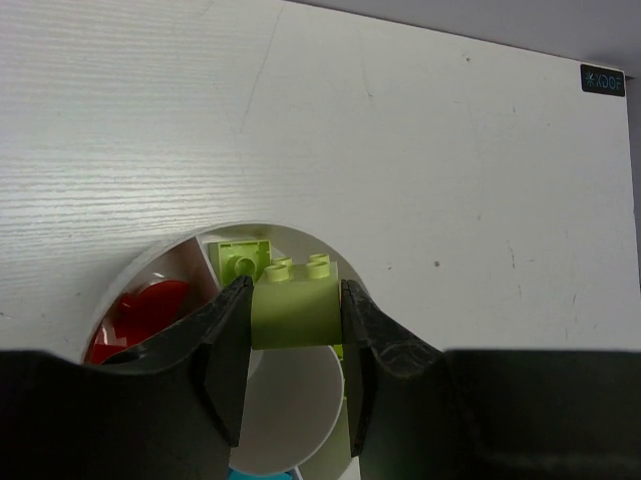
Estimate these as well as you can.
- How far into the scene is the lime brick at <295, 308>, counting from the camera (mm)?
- ~136 millimeters
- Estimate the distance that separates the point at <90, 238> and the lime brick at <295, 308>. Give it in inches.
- ~6.3 inches
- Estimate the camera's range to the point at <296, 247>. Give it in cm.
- ~19.8 centimeters
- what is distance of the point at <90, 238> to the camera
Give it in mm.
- ~229 millimeters
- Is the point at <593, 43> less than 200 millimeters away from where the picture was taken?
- no
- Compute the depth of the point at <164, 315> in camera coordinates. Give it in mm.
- ~200 millimeters
